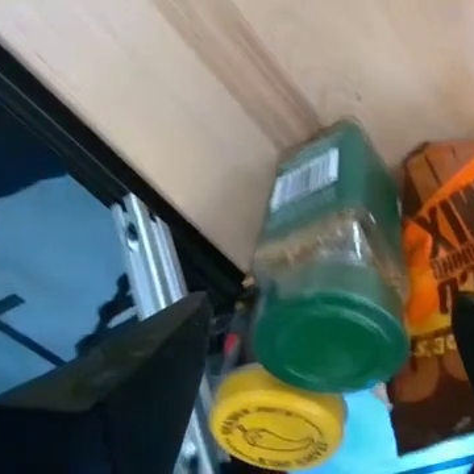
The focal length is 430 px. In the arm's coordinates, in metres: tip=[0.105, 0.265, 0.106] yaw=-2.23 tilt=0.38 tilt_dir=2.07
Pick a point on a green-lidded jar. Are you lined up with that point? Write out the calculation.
Green-lidded jar: at (331, 341)
Where the gripper would land: (350, 217)
Gap right in the picture ≈ -0.002 m
Gap up in the picture ≈ -0.022 m
Picture right, in the arm's axes = (cos(yaw), sin(yaw)) = (cos(-2.23), sin(-2.23)) = (-0.612, -0.790)
Picture up, in the arm's axes = (-sin(yaw), cos(yaw)) = (0.790, -0.612)
Move = gap right × picture right + gap up × picture up = -0.002 × (-0.612, -0.790) + (-0.022) × (0.790, -0.612) = (-0.016, 0.015) m
New position = tip + move = (0.105, 0.265) + (-0.016, 0.015) = (0.089, 0.280) m
Length of the move = √((-0.016)² + 0.015²) = 0.022 m
Lined up (within 0.02 m)? 0.022 ≥ 0.02, so no
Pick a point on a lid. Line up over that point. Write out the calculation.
Lid: at (275, 421)
Where the gripper would land: (350, 217)
Gap right in the picture ≈ -0.019 m
Gap up in the picture ≈ -0.068 m
Picture right, in the arm's axes = (cos(yaw), sin(yaw)) = (cos(-2.23), sin(-2.23)) = (-0.612, -0.790)
Picture up, in the arm's axes = (-sin(yaw), cos(yaw)) = (0.790, -0.612)
Move = gap right × picture right + gap up × picture up = -0.019 × (-0.612, -0.790) + (-0.068) × (0.790, -0.612) = (-0.042, 0.057) m
New position = tip + move = (0.105, 0.265) + (-0.042, 0.057) = (0.063, 0.322) m
Length of the move = √((-0.042)² + 0.057²) = 0.071 m
Already lined up (within 0.02 m)? 0.071 ≥ 0.02, so no
